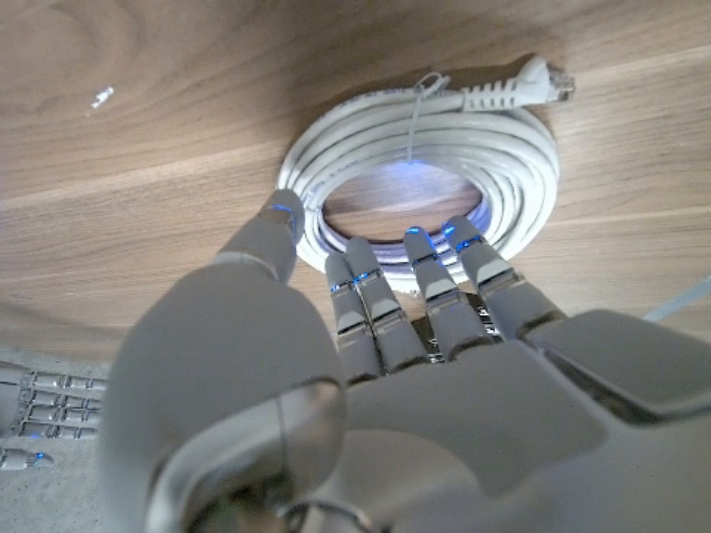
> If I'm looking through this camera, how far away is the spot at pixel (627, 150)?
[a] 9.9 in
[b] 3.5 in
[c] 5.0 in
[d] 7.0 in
d
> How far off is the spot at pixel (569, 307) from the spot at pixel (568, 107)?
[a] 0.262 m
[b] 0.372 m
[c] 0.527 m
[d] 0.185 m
a
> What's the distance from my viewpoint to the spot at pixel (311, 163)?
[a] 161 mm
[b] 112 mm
a
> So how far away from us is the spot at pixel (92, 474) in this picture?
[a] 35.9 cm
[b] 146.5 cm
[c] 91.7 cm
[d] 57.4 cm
c
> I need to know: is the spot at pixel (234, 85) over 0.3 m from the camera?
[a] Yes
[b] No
b
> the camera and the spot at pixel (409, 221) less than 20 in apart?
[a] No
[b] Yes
b
